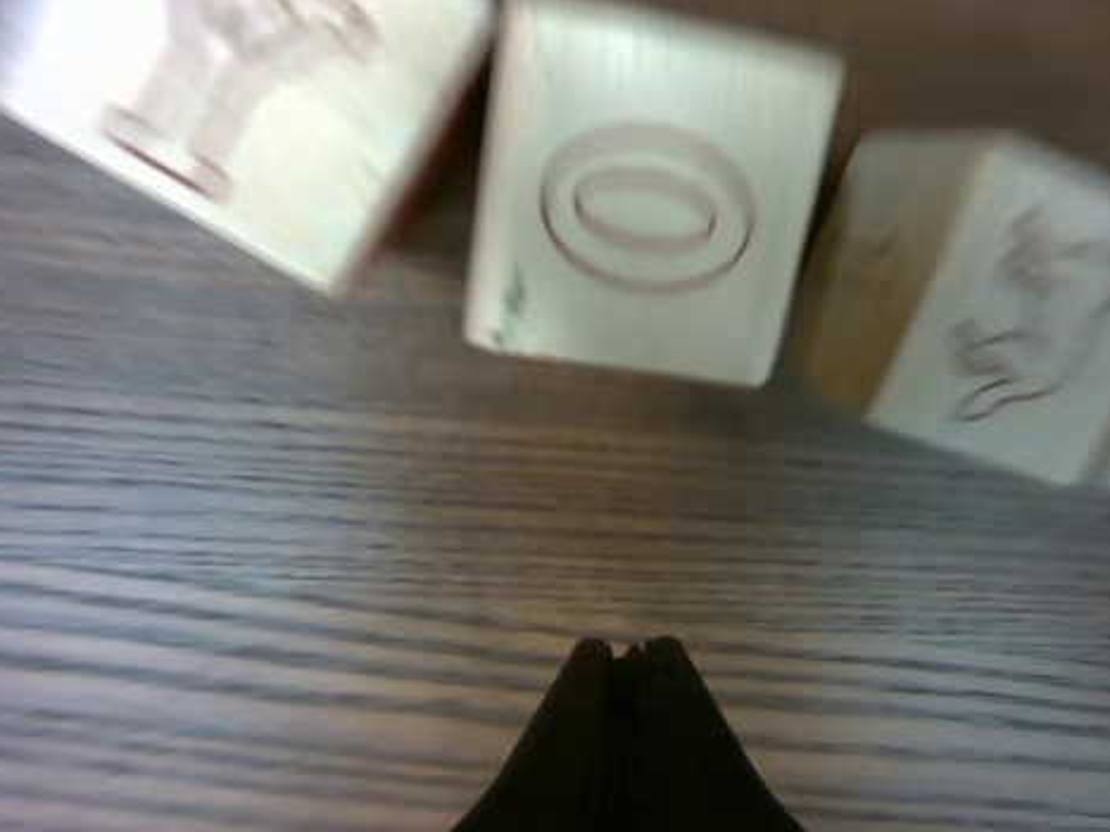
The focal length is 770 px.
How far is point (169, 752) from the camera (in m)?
0.115
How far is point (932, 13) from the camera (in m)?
0.095
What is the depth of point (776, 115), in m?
0.067
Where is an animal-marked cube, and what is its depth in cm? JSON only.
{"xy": [999, 269], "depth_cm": 7.5}
